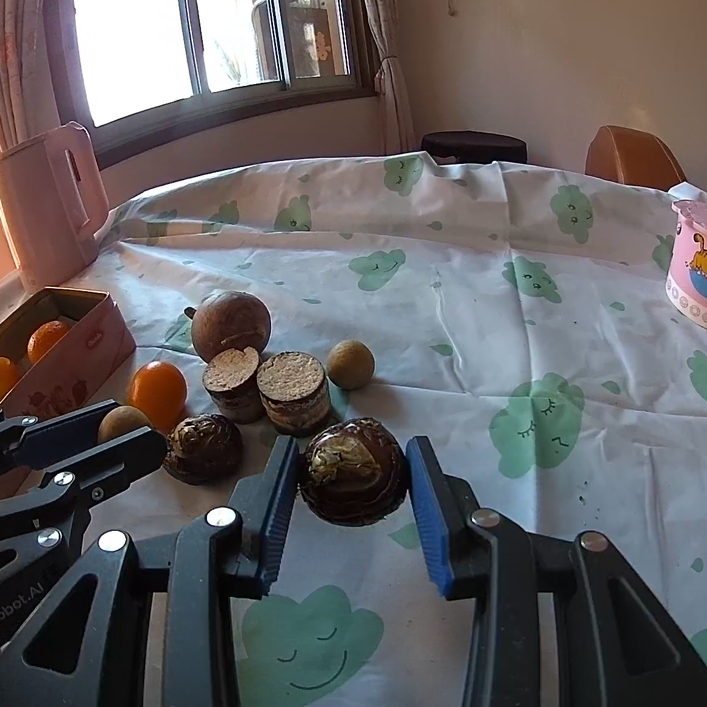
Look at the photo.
Going left to right through the image, is the dimpled orange at (158, 388) the first of the dimpled orange at (158, 388) and the dark wrinkled fruit at (353, 470) you would count? yes
Which side should I shove the dimpled orange at (158, 388) from, left or right, so it slides out of the frame across the closer side edge? right
